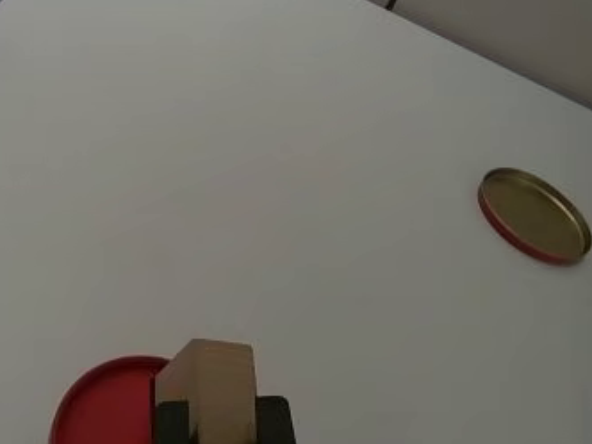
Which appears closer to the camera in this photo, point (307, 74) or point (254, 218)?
point (254, 218)

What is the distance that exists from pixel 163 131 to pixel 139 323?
10.8 cm

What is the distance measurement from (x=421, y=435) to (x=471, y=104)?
0.24 m

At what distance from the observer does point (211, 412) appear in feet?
0.56

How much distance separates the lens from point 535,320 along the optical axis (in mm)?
340

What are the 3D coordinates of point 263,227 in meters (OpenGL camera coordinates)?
(-0.015, -0.002, -0.308)

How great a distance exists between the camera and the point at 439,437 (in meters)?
0.27

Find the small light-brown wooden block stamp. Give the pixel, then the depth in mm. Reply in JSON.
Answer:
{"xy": [213, 425], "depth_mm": 169}

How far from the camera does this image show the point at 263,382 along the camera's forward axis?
25.5 centimetres

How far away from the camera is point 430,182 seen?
14.85 inches

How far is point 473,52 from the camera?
0.50 m

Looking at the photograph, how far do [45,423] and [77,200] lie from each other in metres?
0.10

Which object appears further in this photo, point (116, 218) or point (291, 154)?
point (291, 154)

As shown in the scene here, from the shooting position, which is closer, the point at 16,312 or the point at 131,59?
the point at 16,312

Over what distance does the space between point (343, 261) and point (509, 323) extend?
8.2 cm

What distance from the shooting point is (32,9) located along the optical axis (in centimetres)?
34.2

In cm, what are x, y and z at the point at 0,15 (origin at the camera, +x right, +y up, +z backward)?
(-14.3, 10.1, -32.9)

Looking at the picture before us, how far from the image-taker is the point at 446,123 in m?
0.42
